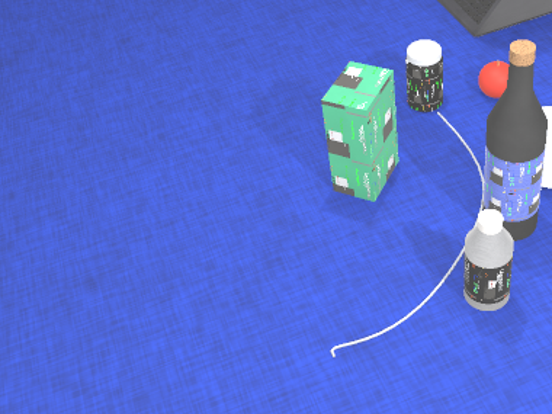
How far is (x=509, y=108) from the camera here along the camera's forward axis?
972 mm

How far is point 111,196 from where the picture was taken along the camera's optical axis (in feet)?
4.254

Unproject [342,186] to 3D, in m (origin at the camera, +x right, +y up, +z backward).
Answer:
(0.099, 0.030, -1.216)

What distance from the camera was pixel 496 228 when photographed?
951 mm

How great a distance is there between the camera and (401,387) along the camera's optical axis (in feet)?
3.236

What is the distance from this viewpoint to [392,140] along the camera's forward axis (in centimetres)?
120.6

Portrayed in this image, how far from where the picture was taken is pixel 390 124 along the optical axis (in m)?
1.176

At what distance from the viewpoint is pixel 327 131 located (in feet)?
3.758

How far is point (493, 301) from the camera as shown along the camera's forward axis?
3.367 ft

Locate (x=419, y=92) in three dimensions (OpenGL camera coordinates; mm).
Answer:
(231, 185, -1294)

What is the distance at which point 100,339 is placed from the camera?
110.7 cm
